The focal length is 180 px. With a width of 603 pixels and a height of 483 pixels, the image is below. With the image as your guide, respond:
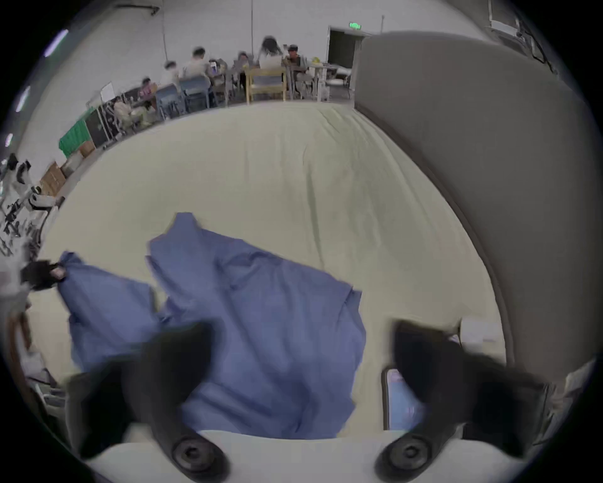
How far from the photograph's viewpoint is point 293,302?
233mm

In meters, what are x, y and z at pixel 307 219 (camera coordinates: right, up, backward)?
(0.011, 0.039, -0.317)

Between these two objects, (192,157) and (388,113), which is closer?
(192,157)

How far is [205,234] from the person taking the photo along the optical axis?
285mm

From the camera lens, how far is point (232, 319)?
21.0cm

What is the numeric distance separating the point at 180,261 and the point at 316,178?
0.32m

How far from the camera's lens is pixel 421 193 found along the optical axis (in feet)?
1.29

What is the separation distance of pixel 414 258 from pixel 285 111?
0.82m

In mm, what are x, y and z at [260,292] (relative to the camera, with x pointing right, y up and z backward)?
(-56, -71, -237)

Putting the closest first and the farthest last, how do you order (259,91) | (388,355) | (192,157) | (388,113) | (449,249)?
(388,355) → (449,249) → (192,157) → (388,113) → (259,91)

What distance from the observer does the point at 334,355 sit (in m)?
0.20

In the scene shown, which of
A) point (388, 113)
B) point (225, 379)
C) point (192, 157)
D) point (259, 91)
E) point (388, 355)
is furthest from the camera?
point (259, 91)

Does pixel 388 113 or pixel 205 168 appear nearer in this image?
pixel 205 168

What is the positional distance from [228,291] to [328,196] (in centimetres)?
25.8

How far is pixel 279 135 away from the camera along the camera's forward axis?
51.9 cm

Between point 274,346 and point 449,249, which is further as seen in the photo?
point 449,249

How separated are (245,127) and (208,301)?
628mm

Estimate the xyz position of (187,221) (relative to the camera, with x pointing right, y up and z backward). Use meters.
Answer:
(-0.217, 0.039, -0.296)

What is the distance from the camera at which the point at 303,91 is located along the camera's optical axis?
106.00 inches

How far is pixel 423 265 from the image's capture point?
0.28 m

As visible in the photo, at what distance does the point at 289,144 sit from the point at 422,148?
0.44 meters

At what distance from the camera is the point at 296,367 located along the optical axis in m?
0.19

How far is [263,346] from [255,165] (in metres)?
0.39
